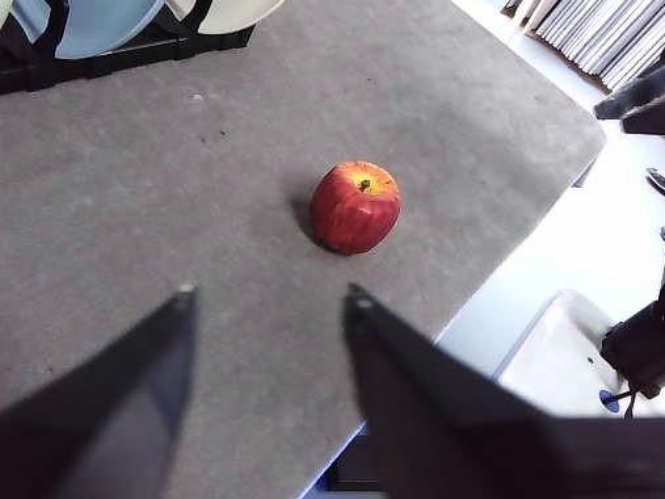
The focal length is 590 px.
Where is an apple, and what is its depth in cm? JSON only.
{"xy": [357, 204], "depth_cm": 45.9}
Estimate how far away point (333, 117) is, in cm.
63.1
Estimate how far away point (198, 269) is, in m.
0.431
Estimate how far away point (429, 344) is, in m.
0.102
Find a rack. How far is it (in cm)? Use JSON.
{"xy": [19, 65], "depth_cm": 47.3}
